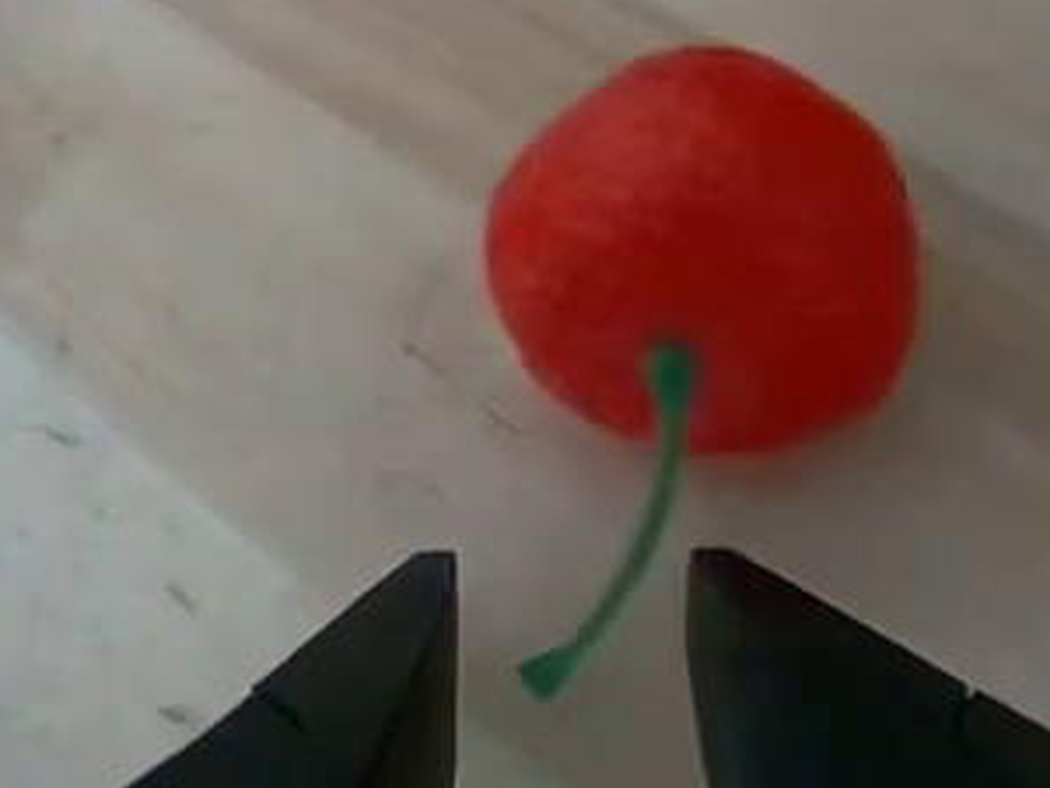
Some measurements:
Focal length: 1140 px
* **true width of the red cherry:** 0.038 m.
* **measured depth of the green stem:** 0.101 m.
